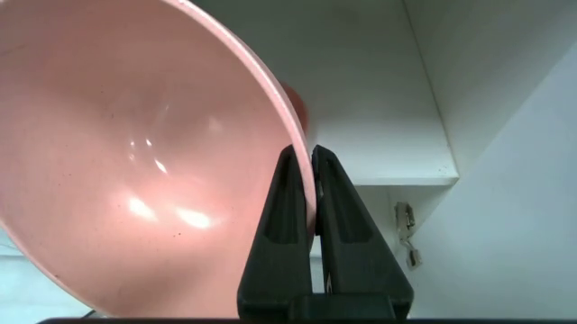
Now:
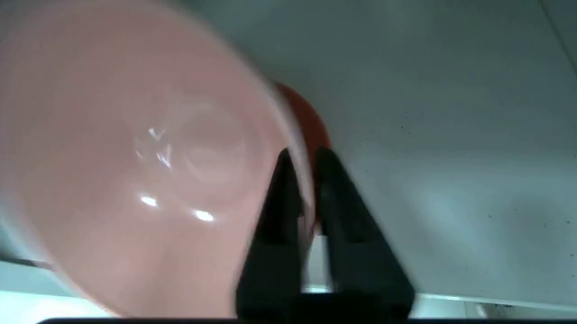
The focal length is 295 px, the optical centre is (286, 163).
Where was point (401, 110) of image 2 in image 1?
[343, 98]
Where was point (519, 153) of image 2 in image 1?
[398, 118]
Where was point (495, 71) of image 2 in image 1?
[391, 81]
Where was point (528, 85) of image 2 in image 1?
[405, 88]
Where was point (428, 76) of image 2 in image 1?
[358, 82]
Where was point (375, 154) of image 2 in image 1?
[330, 119]
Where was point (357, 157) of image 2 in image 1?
[320, 120]
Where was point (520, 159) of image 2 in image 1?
[398, 120]
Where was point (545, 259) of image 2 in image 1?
[404, 161]
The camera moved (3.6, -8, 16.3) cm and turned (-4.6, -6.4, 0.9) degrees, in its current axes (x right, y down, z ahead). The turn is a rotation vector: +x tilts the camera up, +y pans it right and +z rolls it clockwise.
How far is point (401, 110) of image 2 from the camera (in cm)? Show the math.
In image 1: (343, 98)
Lens distortion: small
Without the rotation = (343, 98) rotated by (4.6, 6.4, -0.9) degrees = (378, 69)
Shift in y = 69 - 110 = -41 px
Pixels from centre = 69 - 163 = -94 px
Depth = (focal length * move down - pixels from centre * move ahead) / shift = (295 * (-8) - (-94) * 16.3) / (-41) = (-2360 - (-1532.2)) / (-41) = -827.8 / (-41) = 20.2 cm
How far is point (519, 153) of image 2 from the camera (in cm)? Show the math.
In image 1: (398, 118)
Lens distortion: small
Without the rotation = (398, 118) rotated by (4.6, 6.4, -0.9) degrees = (439, 88)
Shift in x = 439 - 519 = -80 px
Pixels from centre = 439 - 286 = 153 px
Depth = (focal length * move right - pixels from centre * move ahead) / shift = (295 * 3.6 - 153 * 16.3) / (-80) = (1062 - 2493.9) / (-80) = -1431.9 / (-80) = 17.9 cm
